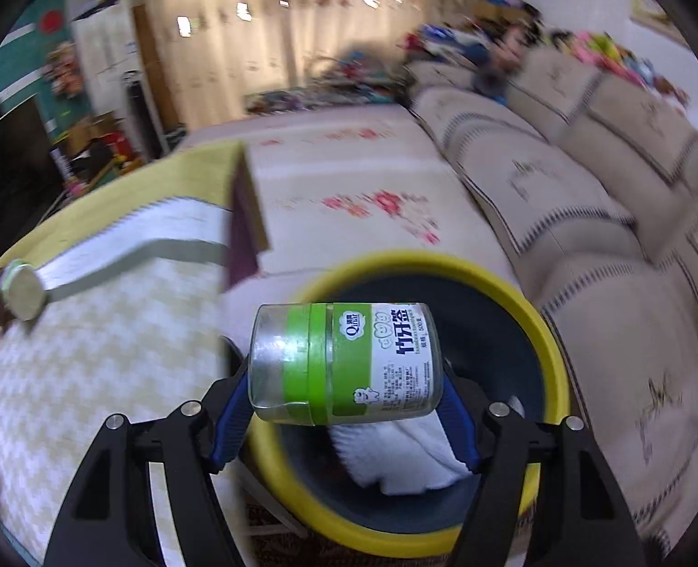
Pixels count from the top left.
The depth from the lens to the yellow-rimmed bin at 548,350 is seventeen centimetres.
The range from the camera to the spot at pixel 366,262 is twenty-three centimetres.
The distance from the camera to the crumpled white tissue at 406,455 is twenty-two centimetres.
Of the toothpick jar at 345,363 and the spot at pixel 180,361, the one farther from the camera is the spot at pixel 180,361.
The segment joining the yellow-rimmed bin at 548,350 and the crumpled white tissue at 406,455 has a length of sixteen centimetres.
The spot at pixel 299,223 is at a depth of ninety-nine centimetres.
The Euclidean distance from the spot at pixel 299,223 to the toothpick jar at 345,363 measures ninety-four centimetres.
